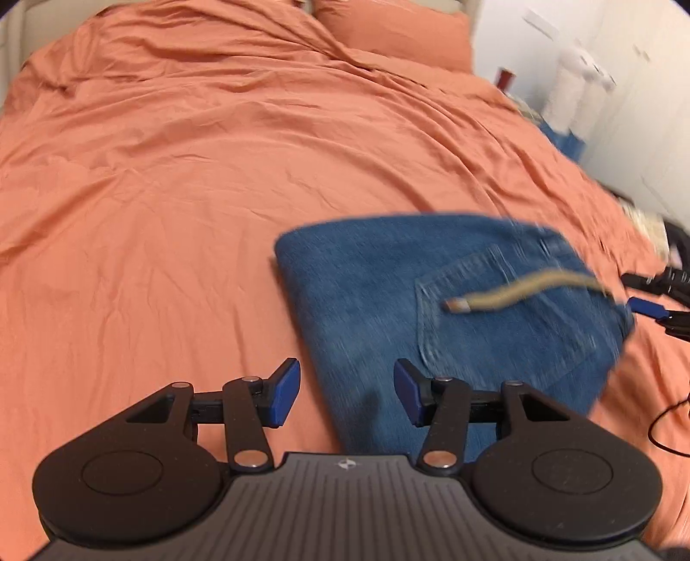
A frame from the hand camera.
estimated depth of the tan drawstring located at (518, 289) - 24.9 cm.
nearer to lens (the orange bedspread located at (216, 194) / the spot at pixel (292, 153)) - The orange bedspread located at (216, 194).
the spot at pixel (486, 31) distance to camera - 119.2 cm.
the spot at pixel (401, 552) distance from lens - 3.7 cm.
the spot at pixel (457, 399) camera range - 8.5 cm.
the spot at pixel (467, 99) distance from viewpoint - 85.3 cm.
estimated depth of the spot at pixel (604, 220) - 51.1 cm.
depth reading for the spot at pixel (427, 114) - 62.5 cm.
